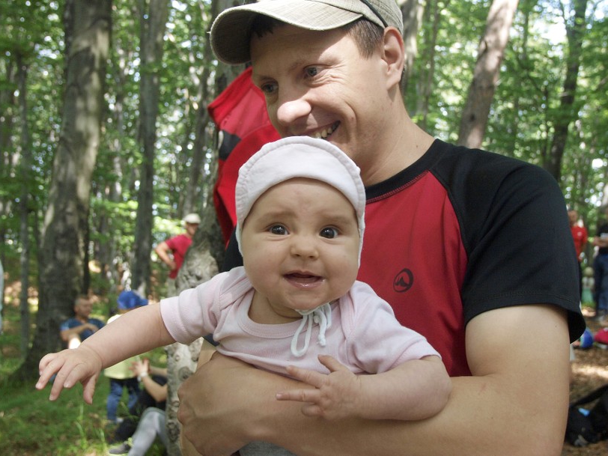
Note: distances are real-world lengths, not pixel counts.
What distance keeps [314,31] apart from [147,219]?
13320 mm

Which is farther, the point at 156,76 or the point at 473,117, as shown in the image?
the point at 156,76

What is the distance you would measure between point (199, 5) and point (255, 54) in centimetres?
1722

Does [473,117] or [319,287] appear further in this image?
[473,117]

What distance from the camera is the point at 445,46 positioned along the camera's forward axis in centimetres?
1803

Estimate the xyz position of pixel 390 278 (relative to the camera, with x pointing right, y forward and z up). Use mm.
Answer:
(261, 1644, -151)

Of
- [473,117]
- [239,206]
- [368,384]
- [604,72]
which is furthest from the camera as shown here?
[604,72]

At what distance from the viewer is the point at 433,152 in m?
1.80

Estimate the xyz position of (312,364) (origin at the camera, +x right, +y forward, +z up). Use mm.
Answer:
(23, 1462, -366)

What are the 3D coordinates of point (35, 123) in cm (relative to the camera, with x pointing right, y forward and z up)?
(-1215, 2466, 475)

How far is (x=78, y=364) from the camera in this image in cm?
147

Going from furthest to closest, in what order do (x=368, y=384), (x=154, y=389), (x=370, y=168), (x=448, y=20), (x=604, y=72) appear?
(x=448, y=20) → (x=604, y=72) → (x=154, y=389) → (x=370, y=168) → (x=368, y=384)

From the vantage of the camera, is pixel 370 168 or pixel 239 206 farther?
pixel 370 168

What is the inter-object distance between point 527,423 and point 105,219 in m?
24.5

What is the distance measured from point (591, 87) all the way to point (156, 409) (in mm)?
17233

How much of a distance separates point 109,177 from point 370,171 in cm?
1062

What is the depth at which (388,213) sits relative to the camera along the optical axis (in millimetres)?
1755

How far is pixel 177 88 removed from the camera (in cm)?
2252

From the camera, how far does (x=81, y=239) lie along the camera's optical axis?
8.99m

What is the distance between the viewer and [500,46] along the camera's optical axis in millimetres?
7871

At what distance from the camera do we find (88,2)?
8.48m

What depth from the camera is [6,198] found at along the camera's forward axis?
11.9 meters

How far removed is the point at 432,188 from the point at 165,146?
37.3 meters
